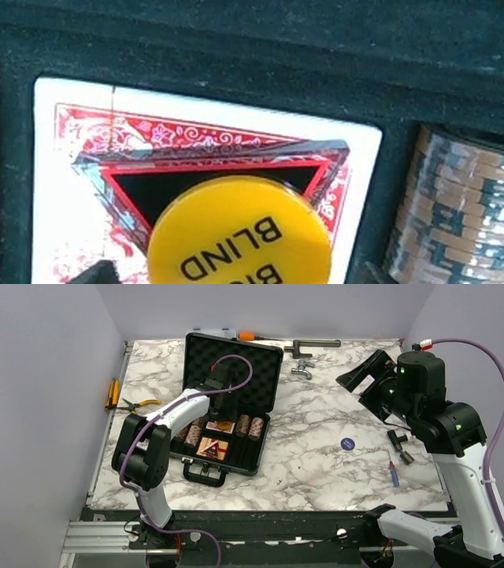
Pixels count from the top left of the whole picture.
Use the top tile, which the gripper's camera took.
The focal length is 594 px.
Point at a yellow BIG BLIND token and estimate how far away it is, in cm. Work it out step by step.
Location: (240, 257)
Edge pixels: (146, 259), (331, 259)
Apparent size = 331 - 146 = 185 px
Actual size ≈ 4.8 cm
Depth = focal length · actual size / apparent size = 594 · 4.8 / 185 = 15.4 cm
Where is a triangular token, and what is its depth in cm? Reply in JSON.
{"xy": [130, 175], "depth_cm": 15.2}
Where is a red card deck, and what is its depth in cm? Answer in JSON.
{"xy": [69, 194], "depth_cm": 16.0}
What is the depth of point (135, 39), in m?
0.121
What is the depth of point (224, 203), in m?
0.149
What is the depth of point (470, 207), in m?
0.149
